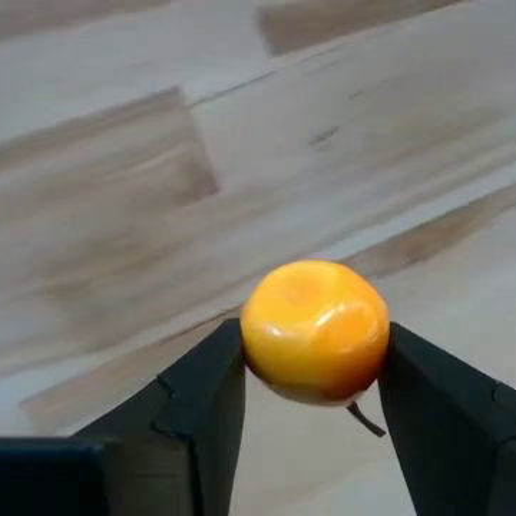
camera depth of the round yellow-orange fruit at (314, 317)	9.1 cm.
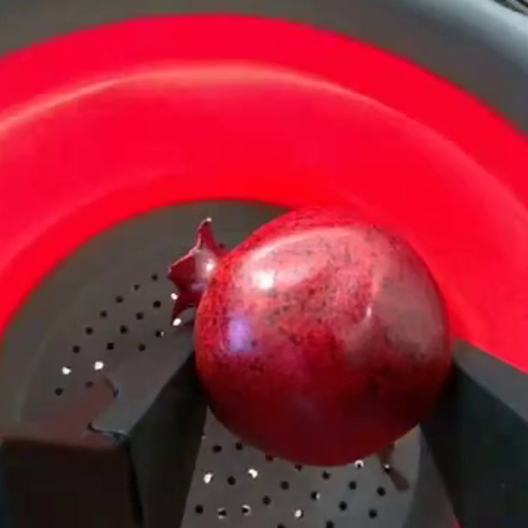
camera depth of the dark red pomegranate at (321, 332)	6.9 cm.
